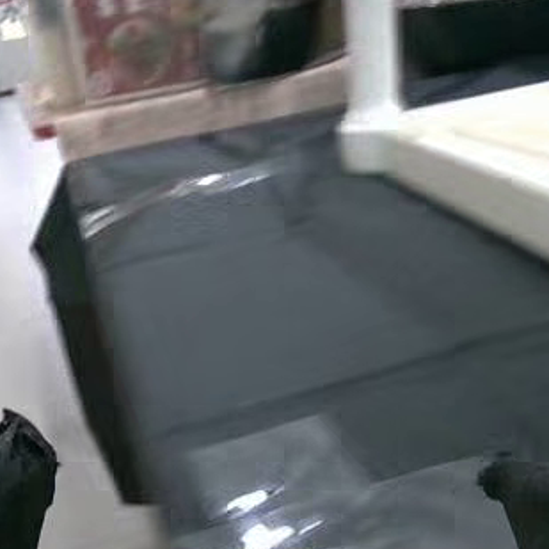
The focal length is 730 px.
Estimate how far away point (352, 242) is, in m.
0.464
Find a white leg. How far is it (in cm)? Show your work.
Pixel: (375, 55)
Endpoints: (348, 60), (398, 61)
Span in the image = √((398 - 348)² + (61 - 60)²) = 50 px
Actual span ≈ 3.9 cm
Depth = focal length · actual span / span in the image = 730 · 3.9 / 50 = 56.9 cm
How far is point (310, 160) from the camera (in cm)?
64.4
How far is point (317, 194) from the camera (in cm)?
55.8
